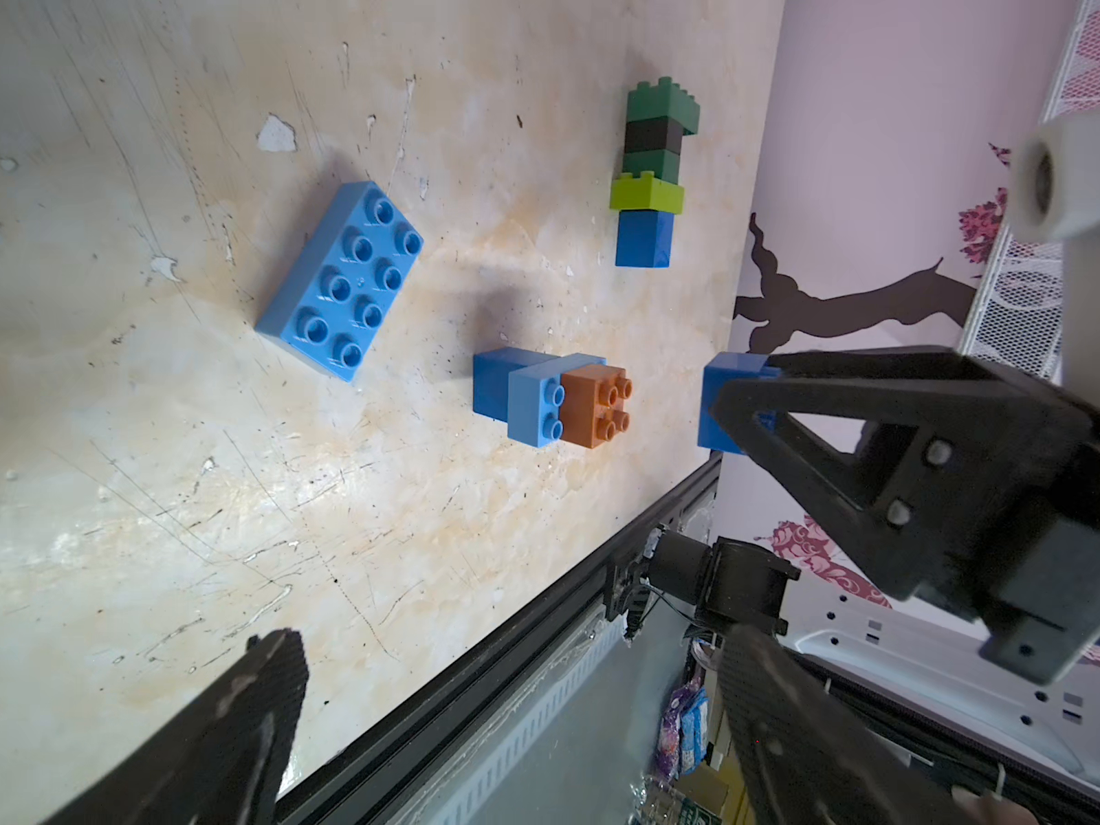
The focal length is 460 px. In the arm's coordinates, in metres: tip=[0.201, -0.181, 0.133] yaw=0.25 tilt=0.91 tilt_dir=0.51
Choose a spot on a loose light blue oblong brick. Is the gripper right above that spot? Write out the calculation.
Loose light blue oblong brick: at (342, 278)
Where the gripper would land: (245, 486)
Error right in the image ≈ 0.031 m
Error up in the image ≈ 0.069 m
Image right, in the arm's axes = (cos(yaw), sin(yaw)) = (cos(0.25), sin(0.25)) = (0.969, 0.247)
Image up, in the arm's axes = (-sin(yaw), cos(yaw)) = (-0.247, 0.969)
Move = error right × image right + error up × image up = 0.031 × (0.969, 0.247) + 0.069 × (-0.247, 0.969) = (0.013, 0.075) m
New position = tip + move = (0.201, -0.181) + (0.013, 0.075) = (0.214, -0.106) m
Distance to move = √(0.013² + 0.075²) = 0.076 m
Lined up (within 0.02 m)? 0.076 ≥ 0.02, so no
